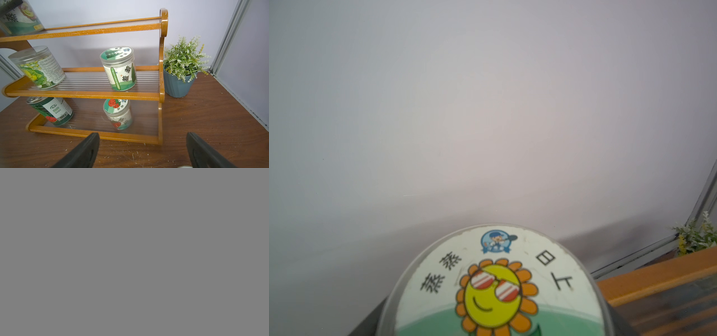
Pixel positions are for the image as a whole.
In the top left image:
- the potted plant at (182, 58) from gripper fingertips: 31 centimeters.
